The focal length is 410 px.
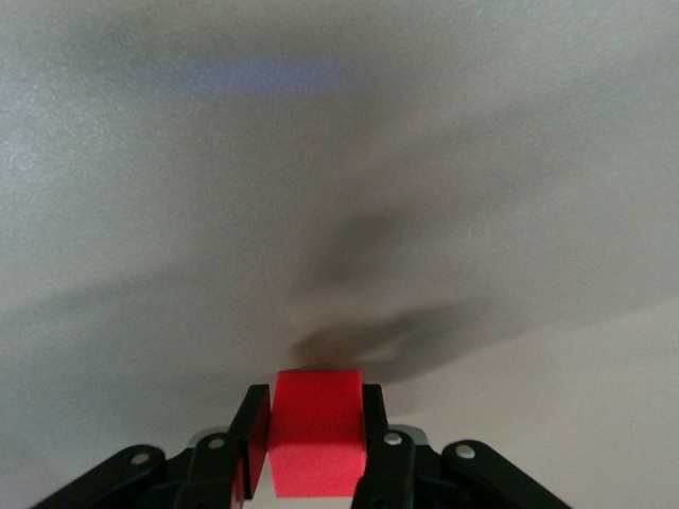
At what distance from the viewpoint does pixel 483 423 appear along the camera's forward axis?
0.186 metres

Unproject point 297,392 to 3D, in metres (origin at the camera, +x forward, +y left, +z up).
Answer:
(0.159, 0.017, -0.053)

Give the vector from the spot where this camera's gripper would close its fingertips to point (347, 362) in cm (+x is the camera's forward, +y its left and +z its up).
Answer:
(0.3, -1.3, 1.7)

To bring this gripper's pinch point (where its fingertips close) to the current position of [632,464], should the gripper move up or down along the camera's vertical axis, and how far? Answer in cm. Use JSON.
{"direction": "down", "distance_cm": 4.5}

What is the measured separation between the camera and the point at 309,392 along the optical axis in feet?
0.522

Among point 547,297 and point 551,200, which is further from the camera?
point 547,297

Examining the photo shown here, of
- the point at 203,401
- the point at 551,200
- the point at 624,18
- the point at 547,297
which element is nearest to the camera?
the point at 624,18

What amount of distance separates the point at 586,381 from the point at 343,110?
15.0cm

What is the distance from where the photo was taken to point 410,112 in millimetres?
114

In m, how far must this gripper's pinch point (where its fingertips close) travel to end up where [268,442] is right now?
0.026

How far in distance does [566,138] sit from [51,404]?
225 millimetres

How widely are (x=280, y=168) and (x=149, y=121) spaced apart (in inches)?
1.52

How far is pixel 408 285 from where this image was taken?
0.476 ft

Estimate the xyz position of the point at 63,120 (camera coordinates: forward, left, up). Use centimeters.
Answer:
(11.4, 7.9, 3.8)

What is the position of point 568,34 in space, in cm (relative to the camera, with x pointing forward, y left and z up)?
(10.3, -5.7, 5.6)

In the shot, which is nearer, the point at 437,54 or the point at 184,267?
the point at 437,54

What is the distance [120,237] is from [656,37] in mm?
164

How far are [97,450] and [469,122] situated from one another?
0.220m

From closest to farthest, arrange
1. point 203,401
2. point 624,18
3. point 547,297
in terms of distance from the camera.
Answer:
point 624,18, point 547,297, point 203,401

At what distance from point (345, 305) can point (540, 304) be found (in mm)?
72

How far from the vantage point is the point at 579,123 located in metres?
0.115

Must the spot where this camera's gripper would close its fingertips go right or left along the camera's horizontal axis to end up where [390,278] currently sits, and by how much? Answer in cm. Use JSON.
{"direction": "right", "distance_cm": 2.8}

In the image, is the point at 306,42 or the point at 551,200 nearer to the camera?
the point at 306,42

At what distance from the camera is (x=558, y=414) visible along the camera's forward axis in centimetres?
18.3

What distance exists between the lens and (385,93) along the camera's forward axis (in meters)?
0.111

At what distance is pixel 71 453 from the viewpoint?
199 mm

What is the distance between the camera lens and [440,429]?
0.189m
